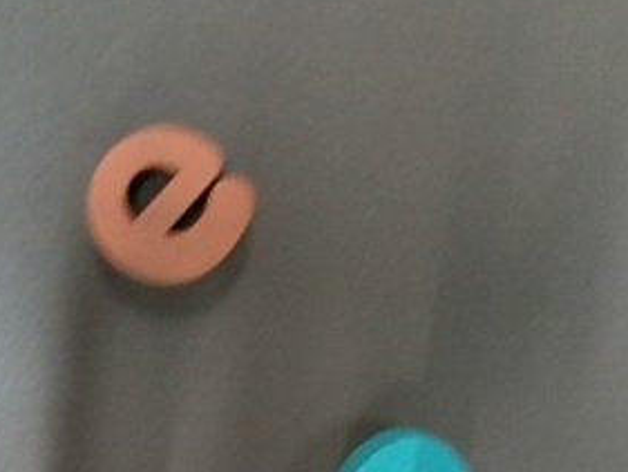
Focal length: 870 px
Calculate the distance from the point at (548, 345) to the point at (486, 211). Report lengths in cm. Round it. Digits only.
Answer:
3
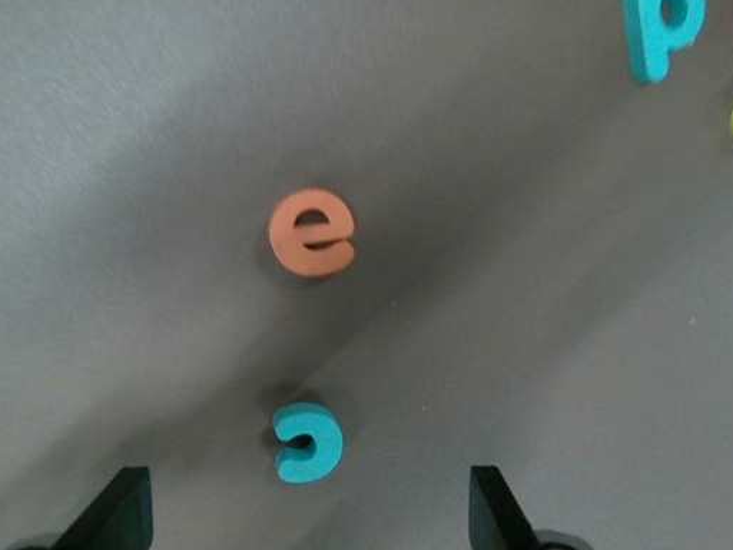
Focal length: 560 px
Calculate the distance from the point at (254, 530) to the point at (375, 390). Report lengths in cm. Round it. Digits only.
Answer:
6
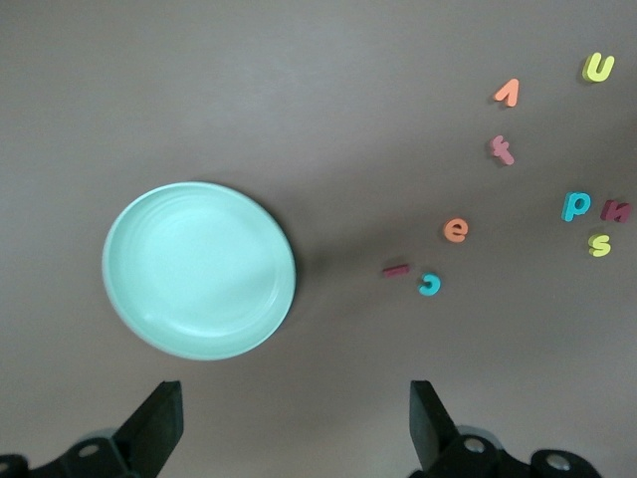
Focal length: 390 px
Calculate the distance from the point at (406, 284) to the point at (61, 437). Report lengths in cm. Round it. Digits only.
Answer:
47
